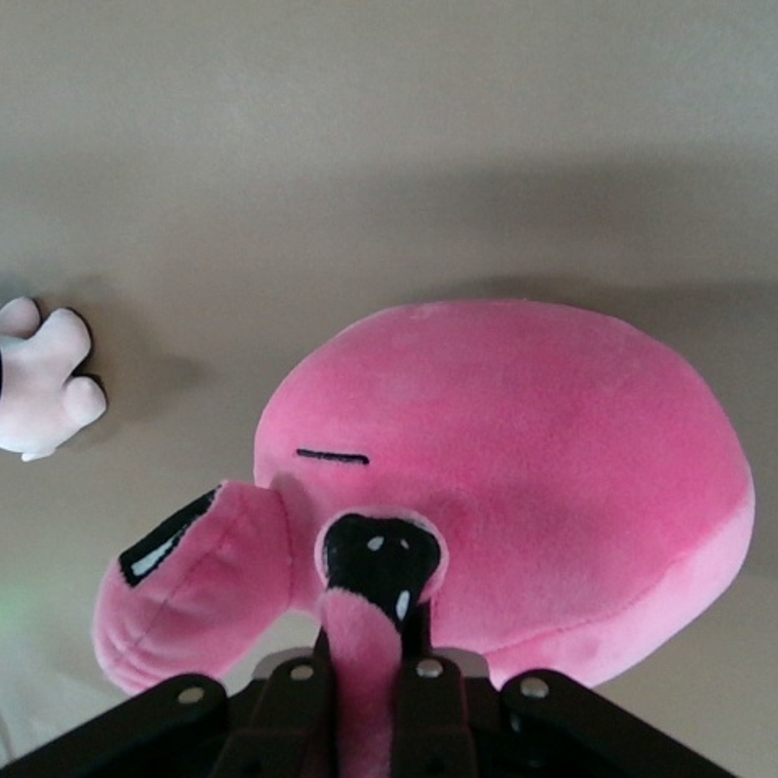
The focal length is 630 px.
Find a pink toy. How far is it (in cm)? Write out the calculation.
Pixel: (527, 454)
Opposite edges: (102, 667), (714, 399)
Apparent size = √((714 - 102)² + (667 - 399)²) = 668 px
Real size ≈ 20.7 cm
Depth = focal length × real size / apparent size = 630 × 20.7 / 668 = 19.5 cm
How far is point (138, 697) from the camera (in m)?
0.109
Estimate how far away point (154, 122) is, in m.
0.404
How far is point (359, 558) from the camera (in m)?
0.137
